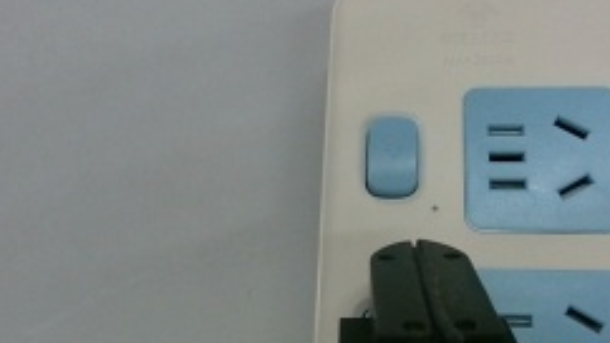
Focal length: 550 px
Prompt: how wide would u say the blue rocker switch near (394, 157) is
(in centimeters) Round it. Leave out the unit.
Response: 1

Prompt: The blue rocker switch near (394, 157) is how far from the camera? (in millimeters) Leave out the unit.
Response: 119

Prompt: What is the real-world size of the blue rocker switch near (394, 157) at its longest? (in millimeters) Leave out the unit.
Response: 18

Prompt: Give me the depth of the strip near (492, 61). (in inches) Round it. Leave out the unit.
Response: 5

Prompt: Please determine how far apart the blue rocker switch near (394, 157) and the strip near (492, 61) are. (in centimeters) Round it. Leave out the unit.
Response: 3

